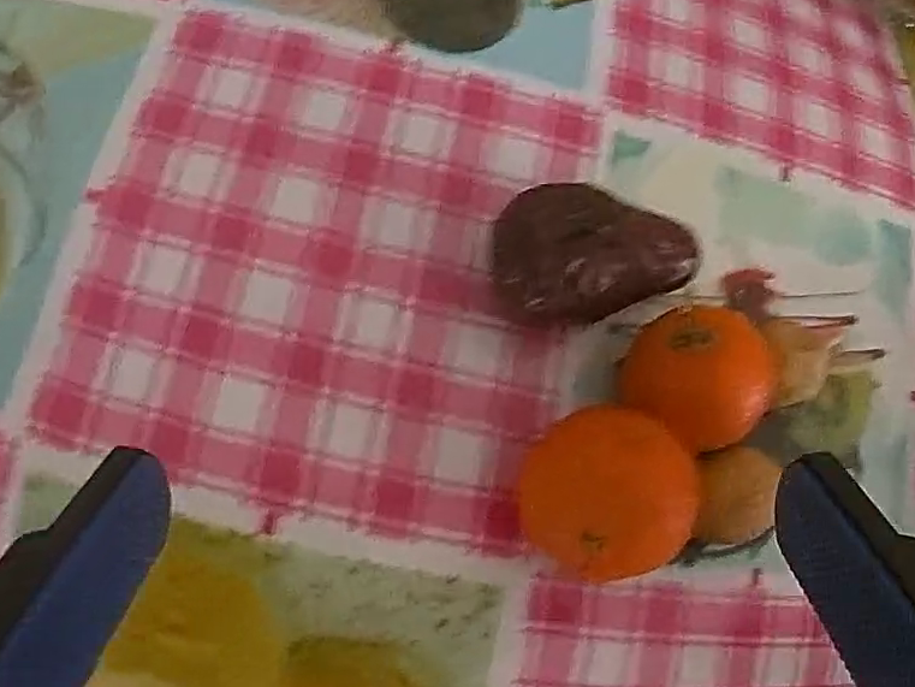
In this image, is the dark wrinkled fruit seen at (572, 255) narrower than 7.5 centimeters?
A) No B) Yes
=> B) Yes
The small orange seen at (699, 369) is how far from the dark wrinkled fruit seen at (572, 255)?
A) 7 centimeters B) 4 centimeters
=> B) 4 centimeters
What's the range from the camera to the small orange seen at (699, 369)?
A) 16 centimeters B) 10 centimeters
=> A) 16 centimeters
